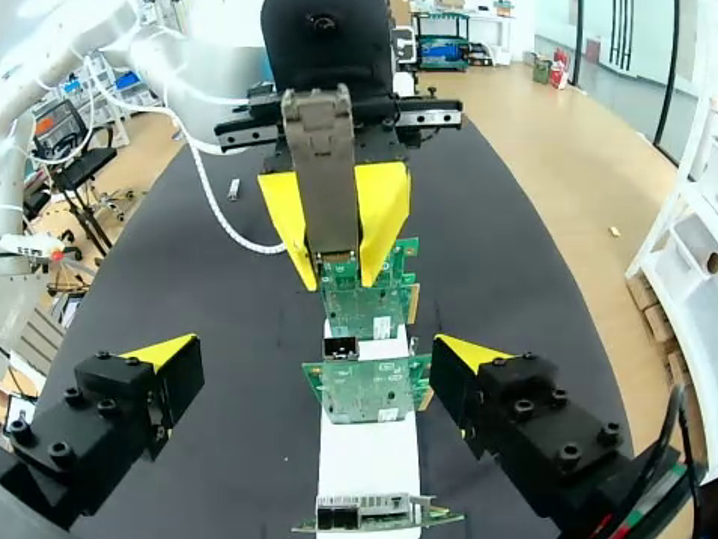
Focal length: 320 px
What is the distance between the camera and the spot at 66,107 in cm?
140.8 centimeters
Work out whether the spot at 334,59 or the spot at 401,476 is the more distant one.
The spot at 401,476
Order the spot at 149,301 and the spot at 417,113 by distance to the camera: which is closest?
The spot at 417,113
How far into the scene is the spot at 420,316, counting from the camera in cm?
32.1 centimeters
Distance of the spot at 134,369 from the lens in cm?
6.2 centimeters
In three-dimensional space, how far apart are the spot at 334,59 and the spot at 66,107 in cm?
276.9 centimeters
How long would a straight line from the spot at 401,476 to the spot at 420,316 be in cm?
16.1 centimeters
